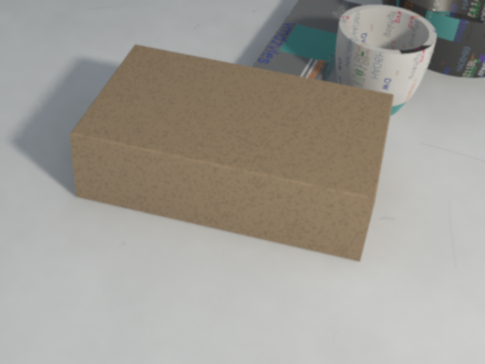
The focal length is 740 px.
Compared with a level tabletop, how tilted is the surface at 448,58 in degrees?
65°.
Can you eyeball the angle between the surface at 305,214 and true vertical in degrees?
0°.
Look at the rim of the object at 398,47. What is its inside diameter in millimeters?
49 millimeters.
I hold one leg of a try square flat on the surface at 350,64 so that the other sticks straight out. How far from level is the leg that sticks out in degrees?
5°.
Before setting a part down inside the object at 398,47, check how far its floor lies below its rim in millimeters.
48 millimeters.
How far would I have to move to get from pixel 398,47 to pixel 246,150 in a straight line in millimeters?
162 millimeters.
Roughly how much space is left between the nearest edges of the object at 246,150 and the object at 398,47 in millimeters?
25 millimeters.
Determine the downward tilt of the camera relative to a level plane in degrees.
41°.
